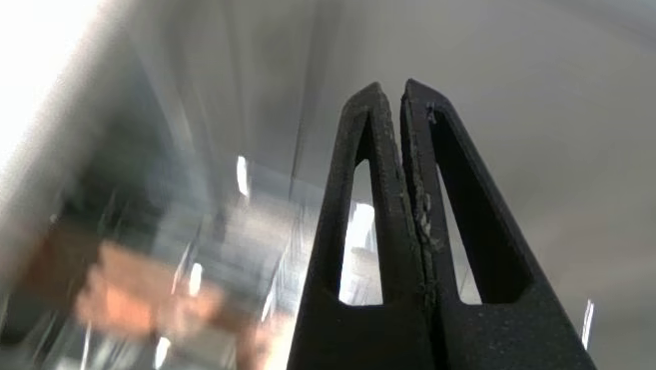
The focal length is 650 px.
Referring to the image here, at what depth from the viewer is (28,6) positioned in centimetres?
24.0

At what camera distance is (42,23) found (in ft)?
0.78

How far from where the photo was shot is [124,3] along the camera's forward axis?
254 mm

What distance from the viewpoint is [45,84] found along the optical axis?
0.23 m

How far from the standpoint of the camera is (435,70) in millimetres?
424

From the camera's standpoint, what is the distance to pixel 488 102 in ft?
1.46

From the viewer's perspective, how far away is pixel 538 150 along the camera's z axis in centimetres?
48.4

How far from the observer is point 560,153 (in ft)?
1.57

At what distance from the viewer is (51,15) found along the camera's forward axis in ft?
0.79
